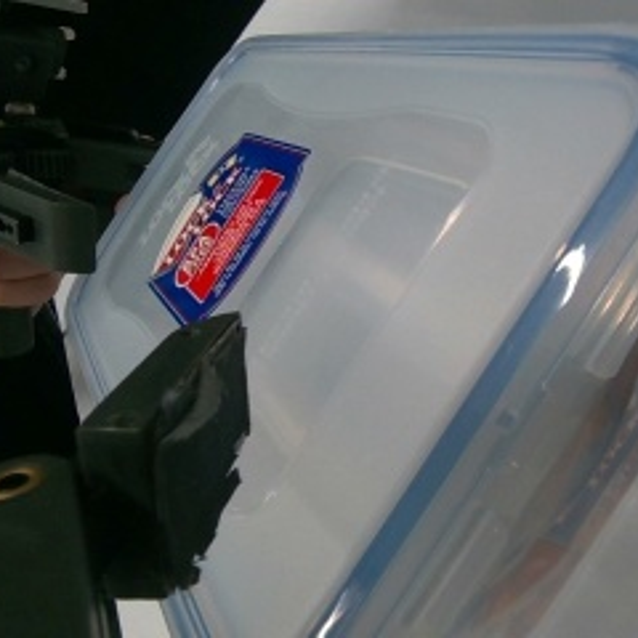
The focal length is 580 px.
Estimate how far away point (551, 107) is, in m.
0.098
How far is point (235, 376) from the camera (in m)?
0.090
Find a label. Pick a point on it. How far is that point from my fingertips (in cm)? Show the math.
Where the fingertips would meet: at (443, 363), depth ~ 11.2 cm
Label: at (232, 211), depth ~ 15.3 cm
Ahead = object depth - fingertip depth = 15.3 - 11.2 = 4.1 cm
Right of the fingertips ~ -5.3 cm
Down from the fingertips ~ -3.7 cm
Straight-line distance = sqrt(ahead**2 + right**2 + down**2) = sqrt(4.1**2 + (-5.3)**2 + (-3.7)**2) = 7.7 cm
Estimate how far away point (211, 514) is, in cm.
7.9
